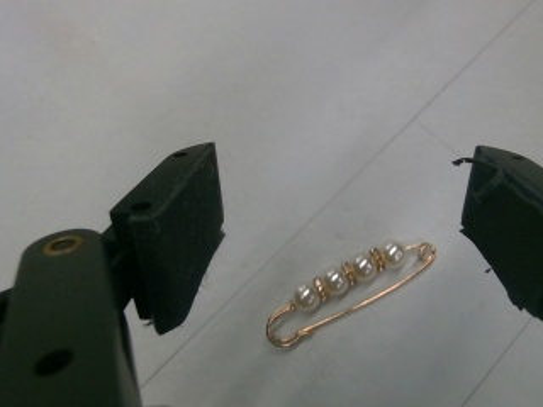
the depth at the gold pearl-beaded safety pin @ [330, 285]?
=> ~14.8 cm
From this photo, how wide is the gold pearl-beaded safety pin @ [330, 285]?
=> ~1.8 cm
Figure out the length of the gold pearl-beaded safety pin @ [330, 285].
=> ~7.6 cm
